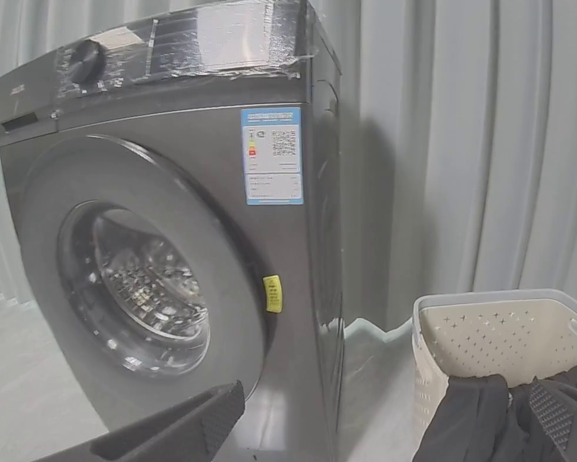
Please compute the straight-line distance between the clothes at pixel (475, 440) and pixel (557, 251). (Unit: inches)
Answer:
32.4 in
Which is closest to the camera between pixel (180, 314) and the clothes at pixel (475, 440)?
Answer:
The clothes at pixel (475, 440)
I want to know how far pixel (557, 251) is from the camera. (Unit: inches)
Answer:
30.5 in
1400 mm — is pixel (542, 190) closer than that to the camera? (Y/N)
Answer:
Y
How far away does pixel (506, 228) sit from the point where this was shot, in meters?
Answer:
0.812 m
